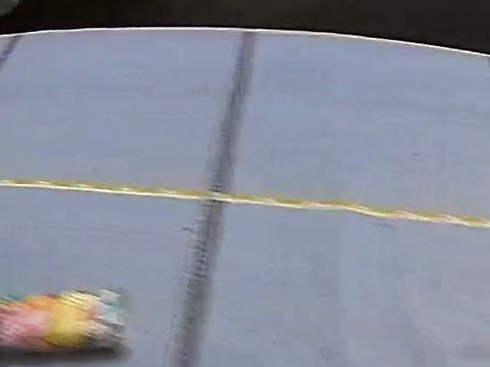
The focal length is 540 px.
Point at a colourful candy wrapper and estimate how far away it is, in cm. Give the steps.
Location: (26, 325)
Edge pixels: (23, 297), (25, 354)
Size in the image = sqrt((25 - 23)**2 + (354 - 297)**2) = 57 px
True size ~ 2.1 cm
Depth = focal length * true size / size in the image = 540 * 2.1 / 57 = 19.9 cm
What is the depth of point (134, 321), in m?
0.198
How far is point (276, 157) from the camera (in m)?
0.246
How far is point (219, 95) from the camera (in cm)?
28.2
